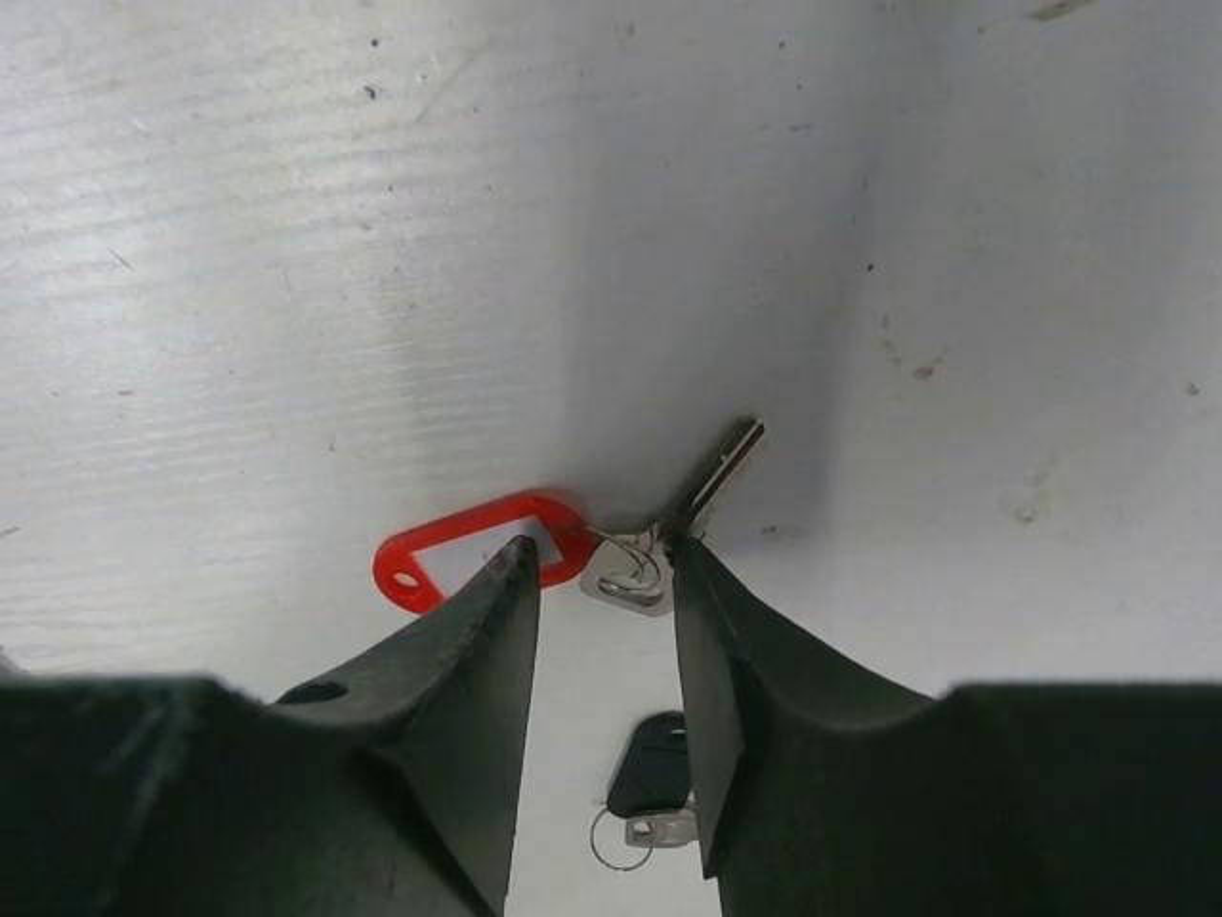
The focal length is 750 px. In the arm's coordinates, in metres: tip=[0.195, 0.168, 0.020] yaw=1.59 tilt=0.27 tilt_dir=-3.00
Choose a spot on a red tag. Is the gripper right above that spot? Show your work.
Red tag: at (422, 564)
Where the gripper would land: (607, 545)
Offset right in the image ≈ -0.038 m
Offset up in the image ≈ -0.006 m
Image right, in the arm's axes = (cos(yaw), sin(yaw)) = (cos(1.59), sin(1.59)) = (-0.019, 1.000)
Image up, in the arm's axes = (-sin(yaw), cos(yaw)) = (-1.000, -0.019)
Move = offset right * image right + offset up * image up = -0.038 * (-0.019, 1.000) + (-0.006) * (-1.000, -0.019) = (0.007, -0.038) m
New position = tip + move = (0.195, 0.168) + (0.007, -0.038) = (0.202, 0.130) m
Length of the move = sqrt(0.007^2 + (-0.038)^2) = 0.039 m
Lined up (within 0.02 m)? 0.039 >= 0.02, so no
